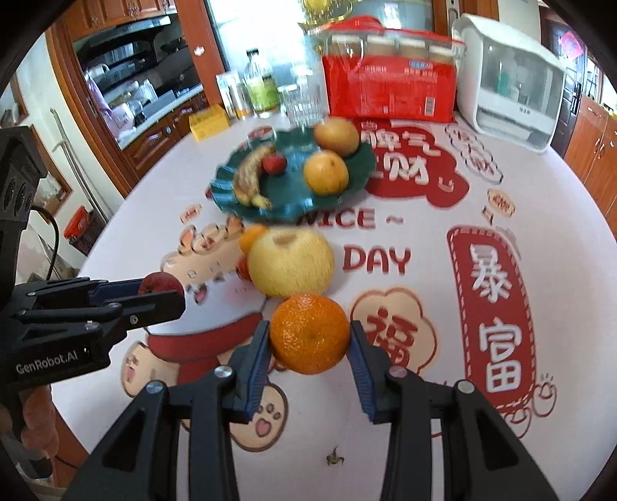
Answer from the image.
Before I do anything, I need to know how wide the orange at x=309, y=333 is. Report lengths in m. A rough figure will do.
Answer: 0.04
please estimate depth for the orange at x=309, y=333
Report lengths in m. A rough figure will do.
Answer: 0.10
